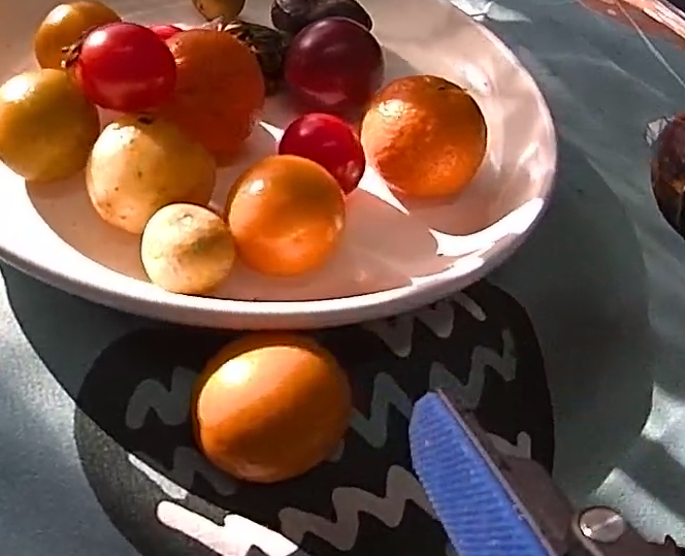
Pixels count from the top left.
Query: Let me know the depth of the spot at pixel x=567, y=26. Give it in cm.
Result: 37.1 cm
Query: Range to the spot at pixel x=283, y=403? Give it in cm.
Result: 14.1 cm
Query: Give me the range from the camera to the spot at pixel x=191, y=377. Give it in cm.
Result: 17.3 cm
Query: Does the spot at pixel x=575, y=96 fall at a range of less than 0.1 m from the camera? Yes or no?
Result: No
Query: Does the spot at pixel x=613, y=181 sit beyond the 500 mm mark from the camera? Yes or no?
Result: No
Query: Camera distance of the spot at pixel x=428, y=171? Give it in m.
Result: 0.213 m
